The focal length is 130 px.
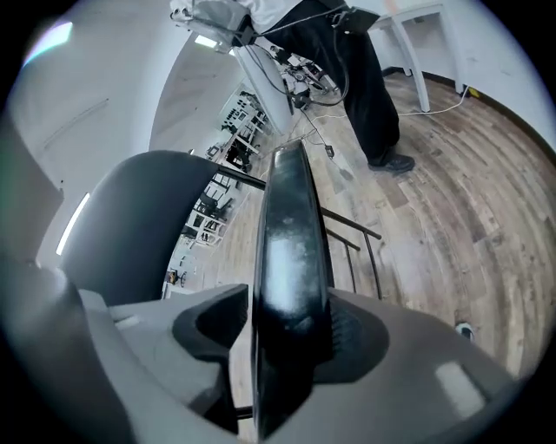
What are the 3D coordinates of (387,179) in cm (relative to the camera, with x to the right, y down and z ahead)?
(70.4, -26.9, 68.8)

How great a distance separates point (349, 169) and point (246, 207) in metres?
1.71

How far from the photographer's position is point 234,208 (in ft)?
8.80

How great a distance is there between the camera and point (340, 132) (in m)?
1.18

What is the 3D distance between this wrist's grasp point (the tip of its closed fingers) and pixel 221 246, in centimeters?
263.3

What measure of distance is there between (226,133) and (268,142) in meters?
1.04

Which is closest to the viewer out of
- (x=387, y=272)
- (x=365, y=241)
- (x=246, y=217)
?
(x=387, y=272)

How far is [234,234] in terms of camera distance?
2.13 meters

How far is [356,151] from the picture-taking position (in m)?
0.95

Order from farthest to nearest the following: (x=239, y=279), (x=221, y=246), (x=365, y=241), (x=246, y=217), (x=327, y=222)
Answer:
(x=221, y=246)
(x=246, y=217)
(x=239, y=279)
(x=327, y=222)
(x=365, y=241)

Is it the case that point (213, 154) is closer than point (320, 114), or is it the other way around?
point (320, 114)

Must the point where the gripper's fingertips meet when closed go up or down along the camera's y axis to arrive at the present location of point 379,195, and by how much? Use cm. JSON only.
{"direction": "up", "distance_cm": 21.5}

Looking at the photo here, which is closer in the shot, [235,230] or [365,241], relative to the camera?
[365,241]

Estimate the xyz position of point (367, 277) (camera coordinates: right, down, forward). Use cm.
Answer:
(47.2, 30.1, 59.1)

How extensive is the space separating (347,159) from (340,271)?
3.019 ft

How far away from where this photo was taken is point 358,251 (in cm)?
68.4

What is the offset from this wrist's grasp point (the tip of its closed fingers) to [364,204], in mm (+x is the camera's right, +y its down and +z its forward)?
(566, -163, 656)

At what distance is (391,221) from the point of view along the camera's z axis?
1.967 ft

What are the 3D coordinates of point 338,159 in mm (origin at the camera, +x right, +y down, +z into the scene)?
(545, -562, 1075)

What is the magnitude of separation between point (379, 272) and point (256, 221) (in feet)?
4.83

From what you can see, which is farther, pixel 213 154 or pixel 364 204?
pixel 213 154

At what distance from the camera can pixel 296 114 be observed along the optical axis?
249.6 centimetres

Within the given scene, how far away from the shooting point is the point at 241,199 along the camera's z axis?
8.589ft

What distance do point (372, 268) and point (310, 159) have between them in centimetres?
125.2

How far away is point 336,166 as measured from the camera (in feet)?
3.50

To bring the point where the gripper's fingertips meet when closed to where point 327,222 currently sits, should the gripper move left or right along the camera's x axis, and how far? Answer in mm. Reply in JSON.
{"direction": "right", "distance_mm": 366}

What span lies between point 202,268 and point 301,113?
169.00 inches
